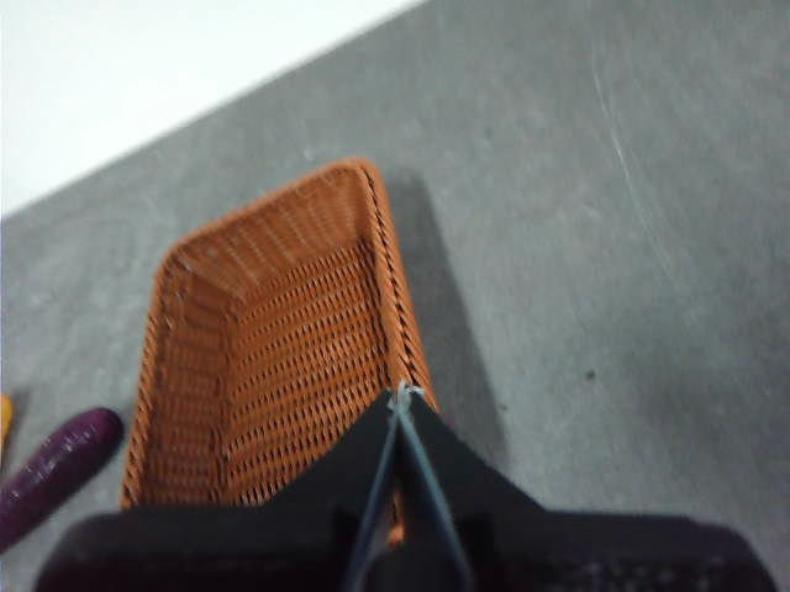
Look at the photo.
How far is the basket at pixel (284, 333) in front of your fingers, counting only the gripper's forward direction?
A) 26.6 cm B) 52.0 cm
A
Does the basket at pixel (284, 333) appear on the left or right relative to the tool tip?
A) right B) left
B
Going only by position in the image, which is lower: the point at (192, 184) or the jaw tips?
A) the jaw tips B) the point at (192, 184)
A
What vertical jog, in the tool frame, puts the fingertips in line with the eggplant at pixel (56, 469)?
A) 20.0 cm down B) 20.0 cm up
A
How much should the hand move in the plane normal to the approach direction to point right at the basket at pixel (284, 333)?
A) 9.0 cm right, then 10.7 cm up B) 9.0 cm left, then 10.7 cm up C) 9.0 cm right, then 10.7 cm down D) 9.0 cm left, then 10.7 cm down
D
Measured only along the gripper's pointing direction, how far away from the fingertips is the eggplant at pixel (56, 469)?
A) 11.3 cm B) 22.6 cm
B
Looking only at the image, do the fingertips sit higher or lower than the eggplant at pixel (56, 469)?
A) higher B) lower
A
